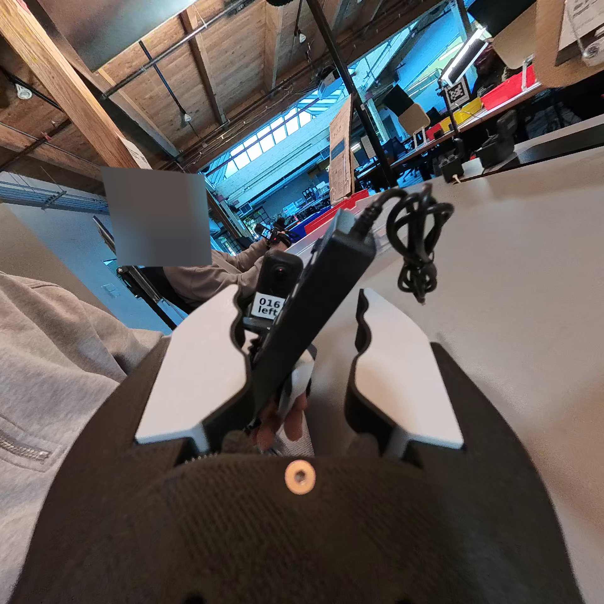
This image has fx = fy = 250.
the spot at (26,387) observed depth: 20.9 cm
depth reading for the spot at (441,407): 6.9 cm
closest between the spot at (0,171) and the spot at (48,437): the spot at (48,437)
